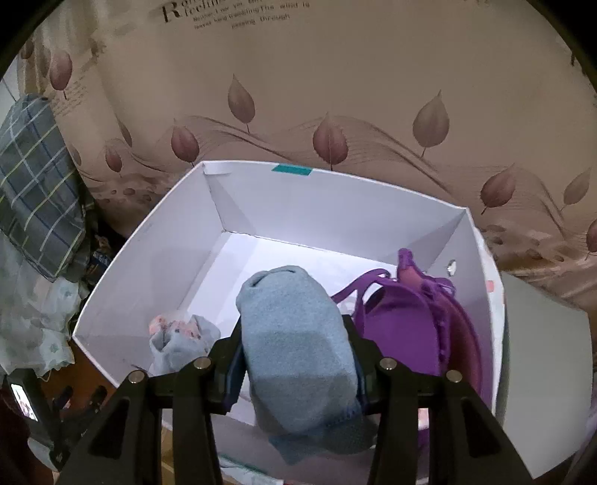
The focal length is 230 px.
Between the spot at x=130, y=108 and the spot at x=134, y=291, the one lying at greater depth is the spot at x=130, y=108.
Of the spot at x=440, y=160 and the spot at x=206, y=372, the one sitting further away is the spot at x=440, y=160.
The spot at x=409, y=137 is at a depth of 274 mm.
The image puts the spot at x=116, y=334 at a depth of 153 mm.
The spot at x=440, y=160 and the spot at x=409, y=137 sit about 63 mm from each other.
Straight-line distance, the spot at x=206, y=372 to the spot at x=130, y=108: 526 mm.
The spot at x=266, y=371 has a depth from the camera of 83 mm.
